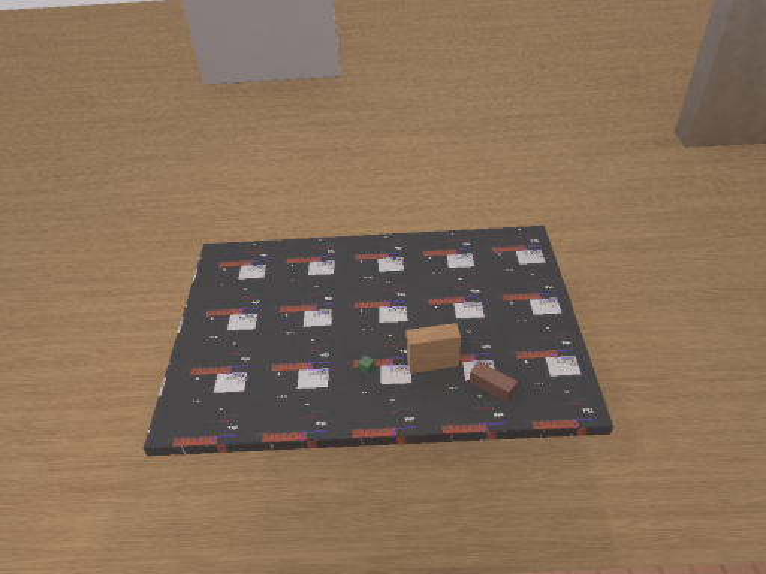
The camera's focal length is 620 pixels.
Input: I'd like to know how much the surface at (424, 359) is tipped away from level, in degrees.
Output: 90 deg.
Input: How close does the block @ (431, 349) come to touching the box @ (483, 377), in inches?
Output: 1.5 inches.
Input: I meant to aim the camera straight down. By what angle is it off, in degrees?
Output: 46 deg.
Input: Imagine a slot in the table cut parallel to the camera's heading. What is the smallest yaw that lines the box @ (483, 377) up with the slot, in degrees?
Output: 49 deg.
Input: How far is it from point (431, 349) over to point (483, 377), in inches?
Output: 4.3 inches.
